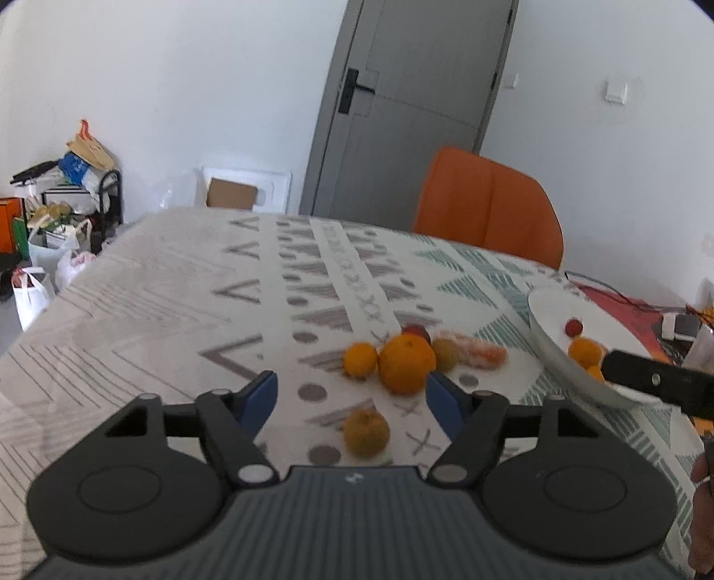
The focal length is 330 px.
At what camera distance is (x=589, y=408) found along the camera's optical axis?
9.38 inches

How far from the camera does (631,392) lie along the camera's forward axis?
0.834 feet

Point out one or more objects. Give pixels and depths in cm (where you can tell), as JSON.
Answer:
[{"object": "red fruit", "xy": [415, 331]}, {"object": "green-brown fruit", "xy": [445, 354], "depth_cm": 24.0}, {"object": "brownish fruit", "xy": [366, 433], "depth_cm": 16.6}, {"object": "peeled citrus segment", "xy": [480, 353], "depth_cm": 25.5}]

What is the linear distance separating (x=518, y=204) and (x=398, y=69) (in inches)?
40.40

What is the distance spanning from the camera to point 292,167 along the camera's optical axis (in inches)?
59.48

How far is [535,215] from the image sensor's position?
2.585 feet

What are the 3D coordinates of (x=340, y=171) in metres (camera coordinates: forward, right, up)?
(1.557, -0.067, 0.625)

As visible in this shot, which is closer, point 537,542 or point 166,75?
point 537,542

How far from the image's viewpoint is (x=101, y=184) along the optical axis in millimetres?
1147

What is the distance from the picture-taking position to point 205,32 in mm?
1043

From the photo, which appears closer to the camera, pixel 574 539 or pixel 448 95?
pixel 574 539

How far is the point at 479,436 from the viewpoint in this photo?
73mm

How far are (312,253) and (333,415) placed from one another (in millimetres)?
216

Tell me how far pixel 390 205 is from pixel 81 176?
62.54 inches

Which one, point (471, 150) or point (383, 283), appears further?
point (471, 150)

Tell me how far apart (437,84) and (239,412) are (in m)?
1.754

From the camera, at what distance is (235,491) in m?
0.055

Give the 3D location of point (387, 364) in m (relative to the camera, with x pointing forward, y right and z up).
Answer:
(0.211, 0.022, -0.043)
